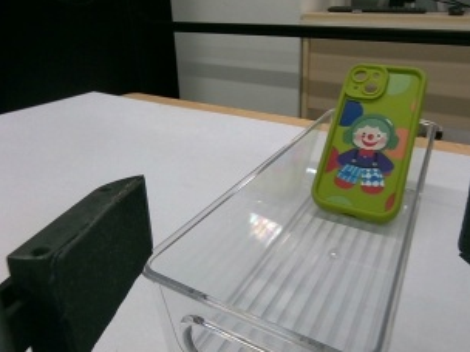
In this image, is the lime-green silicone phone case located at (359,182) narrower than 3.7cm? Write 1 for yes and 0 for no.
0
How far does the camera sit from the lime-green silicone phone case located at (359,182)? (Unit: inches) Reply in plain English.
The lime-green silicone phone case located at (359,182) has a depth from the camera of 12in.
